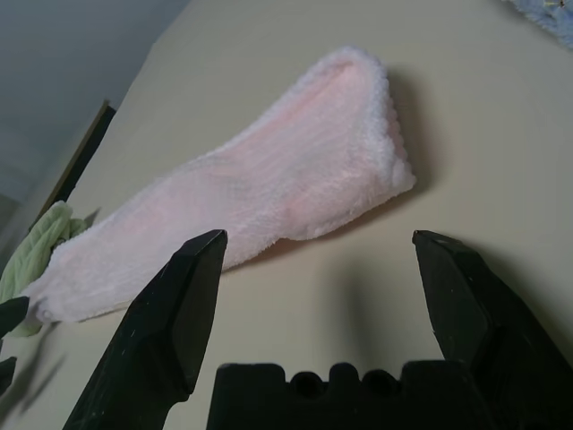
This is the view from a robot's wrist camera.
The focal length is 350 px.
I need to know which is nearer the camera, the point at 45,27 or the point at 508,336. the point at 508,336
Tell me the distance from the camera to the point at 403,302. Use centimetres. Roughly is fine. 13 centimetres
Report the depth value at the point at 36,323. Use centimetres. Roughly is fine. 42 centimetres
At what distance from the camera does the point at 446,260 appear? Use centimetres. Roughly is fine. 10 centimetres
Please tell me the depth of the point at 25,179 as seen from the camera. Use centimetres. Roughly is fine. 213 centimetres
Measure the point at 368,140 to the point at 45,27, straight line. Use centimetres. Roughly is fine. 179 centimetres
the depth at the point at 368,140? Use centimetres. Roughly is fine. 14 centimetres
